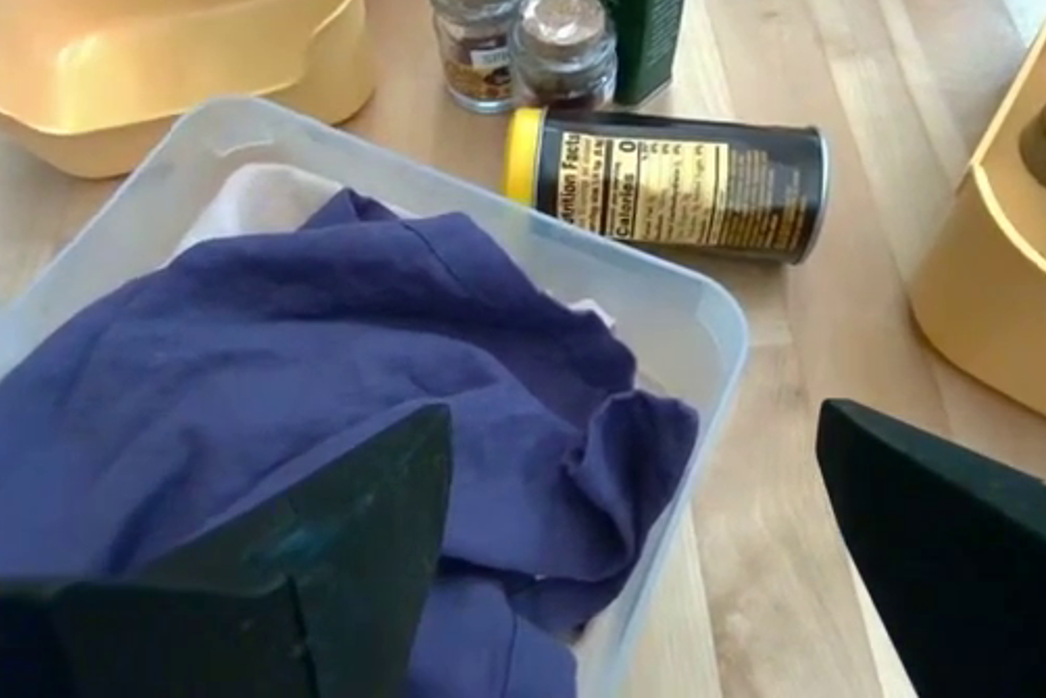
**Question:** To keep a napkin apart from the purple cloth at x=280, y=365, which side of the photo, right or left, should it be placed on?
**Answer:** right

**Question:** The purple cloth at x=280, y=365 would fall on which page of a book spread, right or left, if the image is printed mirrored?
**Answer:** right

